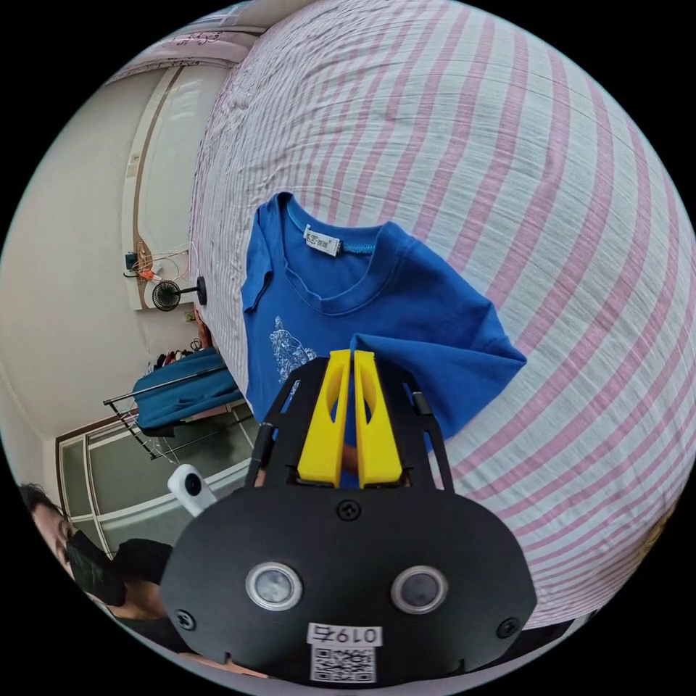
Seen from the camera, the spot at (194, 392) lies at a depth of 126.4 centimeters.
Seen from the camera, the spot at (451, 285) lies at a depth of 15.2 centimeters.
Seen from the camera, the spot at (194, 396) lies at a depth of 123.6 centimeters.
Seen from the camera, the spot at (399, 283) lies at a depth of 18.8 centimeters.
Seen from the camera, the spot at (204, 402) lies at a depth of 123.0 centimeters.
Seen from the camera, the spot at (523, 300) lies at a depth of 12.9 centimeters.
